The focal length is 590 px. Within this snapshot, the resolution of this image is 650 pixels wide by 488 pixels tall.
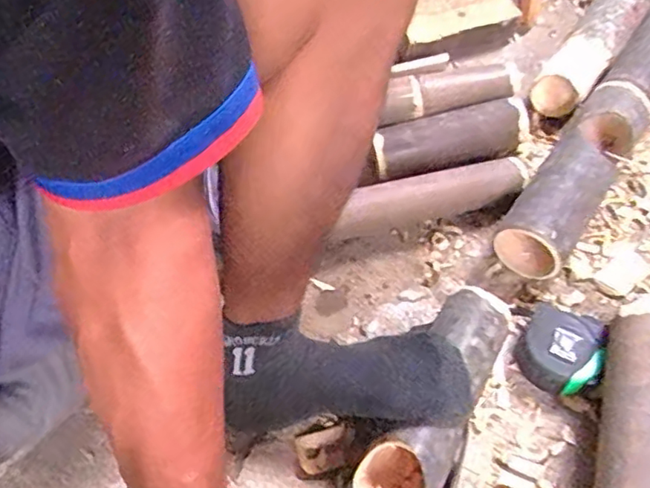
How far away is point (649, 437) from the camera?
1.594 feet

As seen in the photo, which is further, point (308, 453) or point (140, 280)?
point (308, 453)

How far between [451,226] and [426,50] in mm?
245

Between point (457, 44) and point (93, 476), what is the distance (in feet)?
2.266

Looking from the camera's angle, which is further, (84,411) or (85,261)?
(84,411)

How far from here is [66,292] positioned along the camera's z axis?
0.315 metres

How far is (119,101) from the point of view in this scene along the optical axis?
247 mm

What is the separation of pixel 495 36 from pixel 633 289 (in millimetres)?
385

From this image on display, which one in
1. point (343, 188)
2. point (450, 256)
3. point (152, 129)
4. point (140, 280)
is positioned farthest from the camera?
point (450, 256)

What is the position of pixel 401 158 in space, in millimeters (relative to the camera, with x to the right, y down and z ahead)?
(93, -105, 729)

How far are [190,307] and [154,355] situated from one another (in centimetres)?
3.1

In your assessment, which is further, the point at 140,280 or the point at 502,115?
the point at 502,115

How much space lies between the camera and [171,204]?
0.305 m

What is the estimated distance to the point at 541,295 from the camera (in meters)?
0.644

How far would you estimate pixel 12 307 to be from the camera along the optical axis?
38.4 centimetres

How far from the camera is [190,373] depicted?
313mm

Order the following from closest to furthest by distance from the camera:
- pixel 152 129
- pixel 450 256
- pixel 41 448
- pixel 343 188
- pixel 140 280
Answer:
pixel 152 129
pixel 140 280
pixel 343 188
pixel 41 448
pixel 450 256

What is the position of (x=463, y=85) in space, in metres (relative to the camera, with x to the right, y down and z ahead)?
(0.171, -0.195, 0.742)

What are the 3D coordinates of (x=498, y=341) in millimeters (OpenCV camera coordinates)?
(157, 88, 544)

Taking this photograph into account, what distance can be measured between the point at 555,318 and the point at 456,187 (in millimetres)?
190

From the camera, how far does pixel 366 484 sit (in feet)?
1.631

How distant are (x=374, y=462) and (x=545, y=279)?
274mm

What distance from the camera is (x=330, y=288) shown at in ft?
2.194
